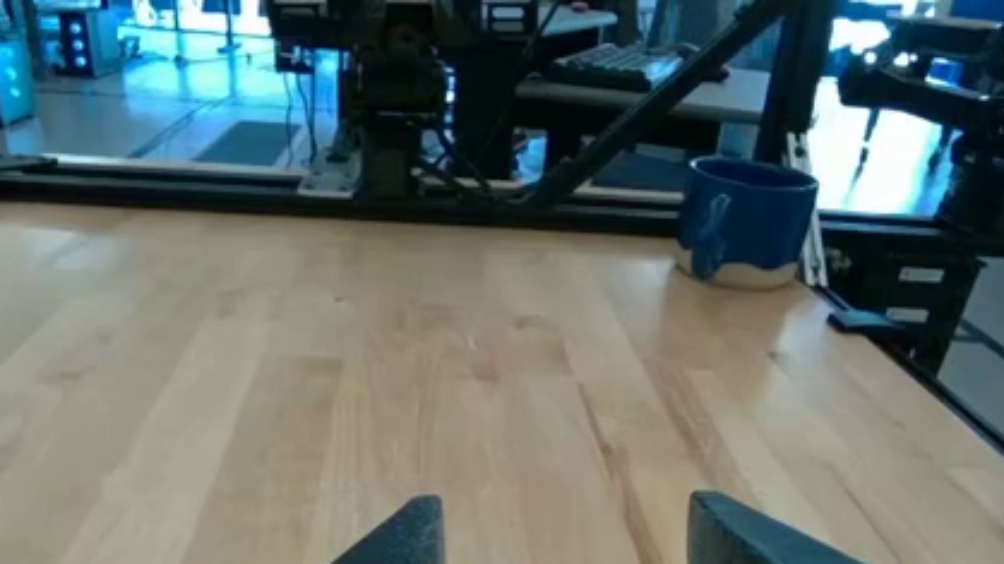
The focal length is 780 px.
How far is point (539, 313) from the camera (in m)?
0.558
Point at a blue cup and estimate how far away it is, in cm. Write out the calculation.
Location: (748, 210)
Opposite edges: (683, 212), (806, 235)
Size in pixels = sqrt((806 - 683)**2 + (235 - 212)**2) = 125 px
Physical size ~ 9.7 cm
Depth = focal length * physical size / size in pixels = 780 * 9.7 / 125 = 60.5 cm
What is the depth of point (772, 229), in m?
0.603
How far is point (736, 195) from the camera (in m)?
0.597
